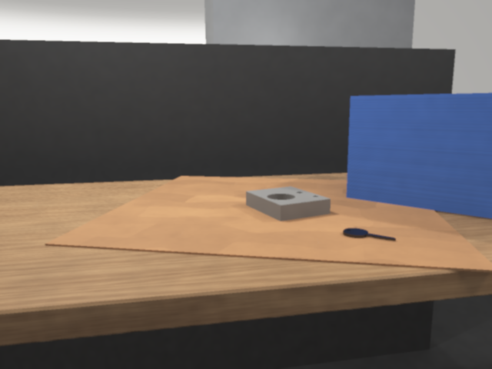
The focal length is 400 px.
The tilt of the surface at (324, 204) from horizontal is 89 degrees.
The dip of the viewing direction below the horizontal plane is 11 degrees.
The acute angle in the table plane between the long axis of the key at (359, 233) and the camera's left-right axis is 25 degrees.
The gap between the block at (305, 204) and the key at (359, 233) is 70mm.
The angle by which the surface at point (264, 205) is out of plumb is 0 degrees.
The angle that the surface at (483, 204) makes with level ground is 90 degrees.
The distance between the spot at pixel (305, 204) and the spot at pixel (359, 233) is 92mm.
